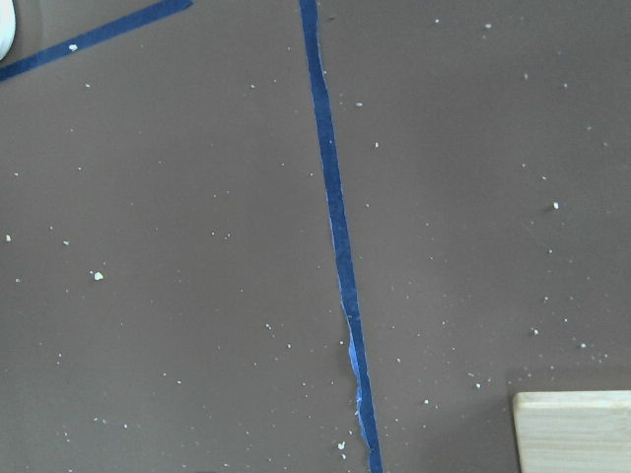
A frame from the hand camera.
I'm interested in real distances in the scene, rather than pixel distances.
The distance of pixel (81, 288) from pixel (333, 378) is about 8 inches.
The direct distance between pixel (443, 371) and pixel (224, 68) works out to 8 inches.
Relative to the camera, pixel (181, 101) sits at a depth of 11 inches.
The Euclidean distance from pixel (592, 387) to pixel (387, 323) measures 4 inches.
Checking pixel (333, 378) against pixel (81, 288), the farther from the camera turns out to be pixel (81, 288).
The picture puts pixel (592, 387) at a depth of 9 inches.
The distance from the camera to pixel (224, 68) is 11 inches.
